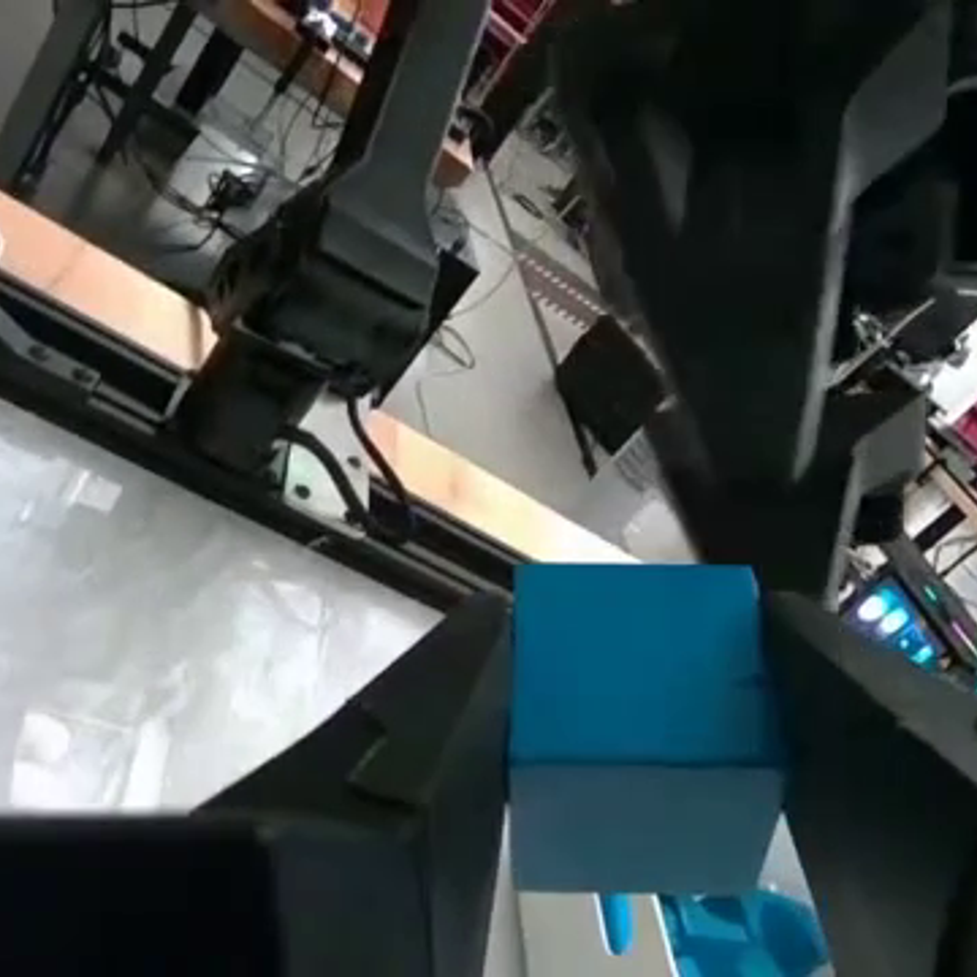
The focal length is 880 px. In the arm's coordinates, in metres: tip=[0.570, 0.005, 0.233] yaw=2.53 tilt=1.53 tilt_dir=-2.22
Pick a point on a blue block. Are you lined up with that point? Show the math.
Blue block: pixel (636, 687)
Spot straight below the gripper: (612, 638)
Offset right in the image ≈ 0.001 m
Offset up in the image ≈ -0.012 m
Image right, in the arm's axes = (cos(yaw), sin(yaw)) = (cos(2.53), sin(2.53)) = (-0.819, 0.574)
Image up, in the arm's axes = (-sin(yaw), cos(yaw)) = (-0.574, -0.819)
Move = offset right · image right + offset up · image up = 0.001 · (-0.819, 0.574) + (-0.012) · (-0.574, -0.819) = (0.006, 0.010) m
Goal = tip + move = (0.570, 0.005) + (0.006, 0.010) = (0.576, 0.015) m
Distance to move = √(0.006² + 0.010²) = 0.012 m
Lined up (within 0.02 m)? 0.012 < 0.02, so yes
